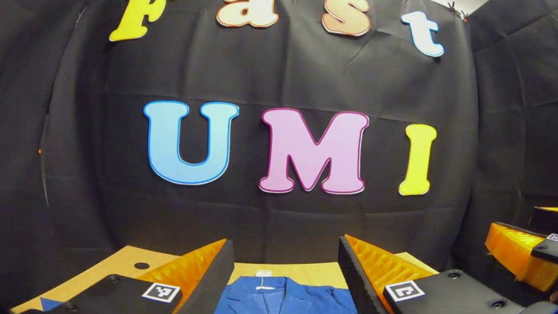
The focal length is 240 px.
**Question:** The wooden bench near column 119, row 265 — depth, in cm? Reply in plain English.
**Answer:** The wooden bench near column 119, row 265 appears at a camera distance of 61.1 cm.

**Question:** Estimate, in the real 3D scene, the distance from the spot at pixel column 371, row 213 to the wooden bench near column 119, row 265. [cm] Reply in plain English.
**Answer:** The distance separating the spot at pixel column 371, row 213 and the wooden bench near column 119, row 265 is roughly 91.6 cm.

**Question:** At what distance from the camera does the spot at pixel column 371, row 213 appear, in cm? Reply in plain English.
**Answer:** The z-distance from the camera to the spot at pixel column 371, row 213 is 79.2 cm.

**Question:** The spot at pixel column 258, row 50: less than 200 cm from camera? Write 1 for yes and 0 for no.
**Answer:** 1

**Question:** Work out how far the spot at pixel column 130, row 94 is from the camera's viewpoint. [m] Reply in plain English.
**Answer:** The range from the camera to the spot at pixel column 130, row 94 is 0.742 m.

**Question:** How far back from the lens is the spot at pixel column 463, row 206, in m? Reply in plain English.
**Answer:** The distance from the camera to the spot at pixel column 463, row 206 is 0.800 m.

